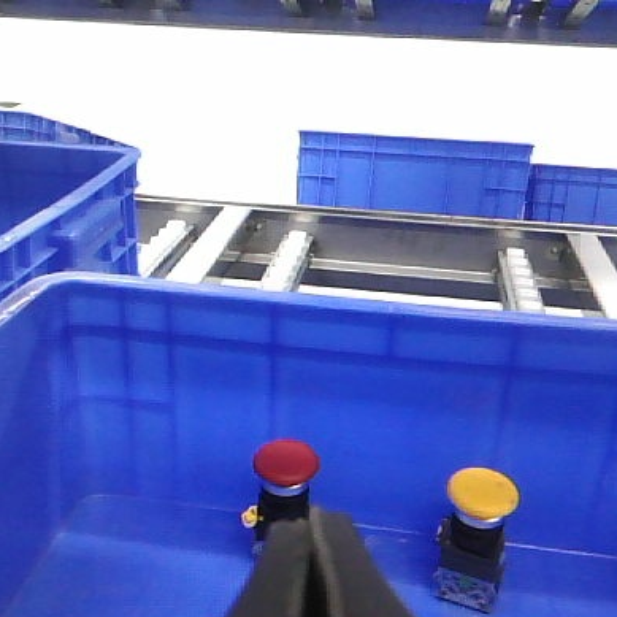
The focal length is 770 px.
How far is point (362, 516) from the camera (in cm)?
49.3
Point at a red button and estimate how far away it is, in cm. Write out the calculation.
Pixel: (286, 460)
Endpoints: (252, 463), (319, 463)
Size in the image = 319 − 252 = 67 px
Actual size ≈ 3.7 cm
Depth = focal length × actual size ÷ size in the image = 770 × 3.7 ÷ 67 = 42.5 cm
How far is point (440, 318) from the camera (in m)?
0.426
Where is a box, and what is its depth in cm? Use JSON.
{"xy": [24, 546], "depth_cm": 44.4}
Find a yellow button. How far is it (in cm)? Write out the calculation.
Pixel: (482, 492)
Endpoints: (448, 494), (517, 494)
Size in the image = 517 − 448 = 69 px
Actual size ≈ 3.7 cm
Depth = focal length × actual size ÷ size in the image = 770 × 3.7 ÷ 69 = 41.3 cm
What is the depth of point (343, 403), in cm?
45.9
